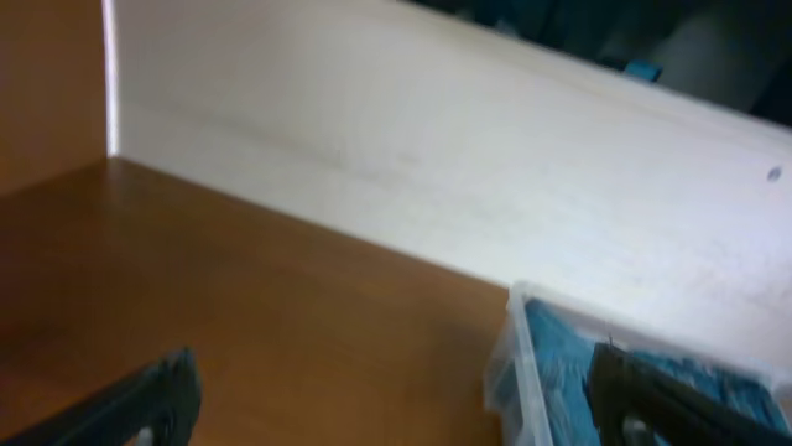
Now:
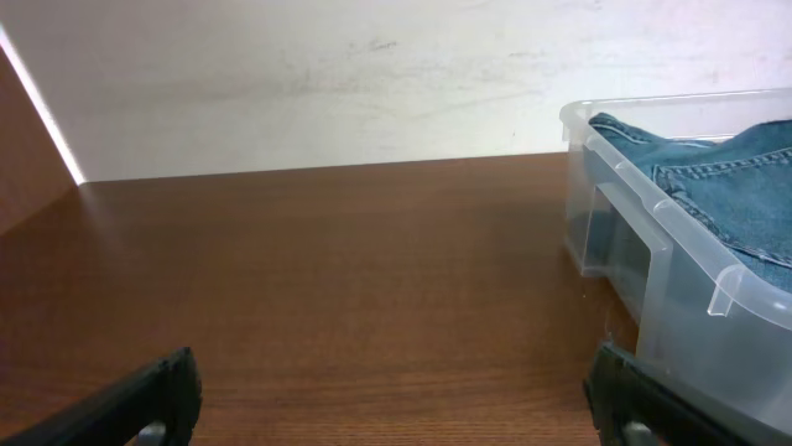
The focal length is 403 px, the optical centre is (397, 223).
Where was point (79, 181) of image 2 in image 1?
[111, 153]
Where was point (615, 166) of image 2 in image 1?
[524, 357]
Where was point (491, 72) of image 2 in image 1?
[481, 212]
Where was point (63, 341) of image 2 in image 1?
[77, 315]
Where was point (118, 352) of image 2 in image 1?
[120, 343]
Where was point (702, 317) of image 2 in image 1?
out of view
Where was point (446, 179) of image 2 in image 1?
[416, 279]
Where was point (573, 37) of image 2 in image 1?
[549, 214]
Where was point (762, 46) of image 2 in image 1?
[675, 275]
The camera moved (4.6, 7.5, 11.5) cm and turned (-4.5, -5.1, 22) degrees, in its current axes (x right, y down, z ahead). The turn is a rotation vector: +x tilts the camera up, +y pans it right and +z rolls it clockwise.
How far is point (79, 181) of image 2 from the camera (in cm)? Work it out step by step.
Same point in image 1: (111, 153)
Lens distortion: small
Without the rotation = (111, 153) rotated by (4.5, 5.1, -22) degrees = (149, 226)
Disparity in x = 149 - 79 = 70 px
Pixels from centre = 149 - 397 = -248 px
Depth = (focal length · move right - pixels from centre · move ahead) / disparity = (403 · 4.6 - (-248) · 11.5) / 70 = (1853.8 - (-2852)) / 70 = 4705.8 / 70 = 67.2 cm
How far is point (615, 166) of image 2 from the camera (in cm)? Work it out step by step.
Same point in image 1: (524, 357)
Lens distortion: small
Without the rotation = (524, 357) rotated by (4.5, 5.1, -22) degrees = (598, 263)
Disparity in y = 263 - 166 = 97 px
Pixels from centre = 263 - 223 = 40 px
Depth = (focal length · move down - pixels from centre · move ahead) / disparity = (403 · 7.5 - 40 · 11.5) / 97 = (3022.5 - 460) / 97 = 2562.5 / 97 = 26.4 cm
